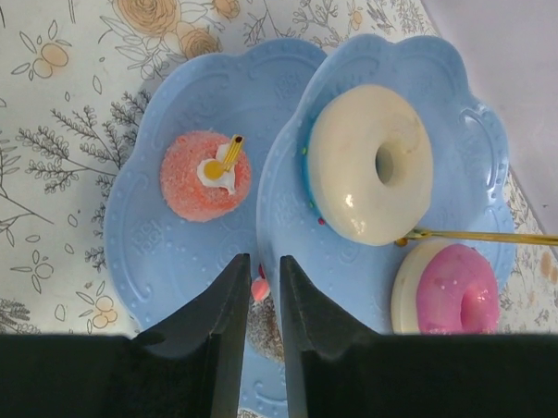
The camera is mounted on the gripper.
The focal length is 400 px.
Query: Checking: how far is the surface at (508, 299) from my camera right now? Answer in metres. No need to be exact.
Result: 0.53 m
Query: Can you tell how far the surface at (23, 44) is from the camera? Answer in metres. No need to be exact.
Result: 0.20 m
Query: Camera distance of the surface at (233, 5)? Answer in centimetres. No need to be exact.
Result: 27 cm
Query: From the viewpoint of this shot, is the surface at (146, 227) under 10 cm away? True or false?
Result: false
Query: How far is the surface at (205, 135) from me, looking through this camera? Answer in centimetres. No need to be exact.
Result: 23 cm
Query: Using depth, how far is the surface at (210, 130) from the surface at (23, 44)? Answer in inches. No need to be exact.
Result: 4 in
